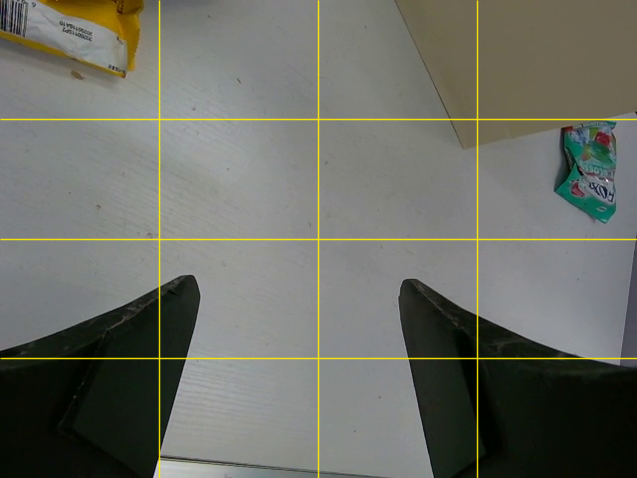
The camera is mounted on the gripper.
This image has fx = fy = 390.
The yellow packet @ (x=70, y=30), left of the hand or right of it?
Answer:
left
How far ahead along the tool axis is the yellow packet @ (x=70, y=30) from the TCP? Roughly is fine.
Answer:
6 inches
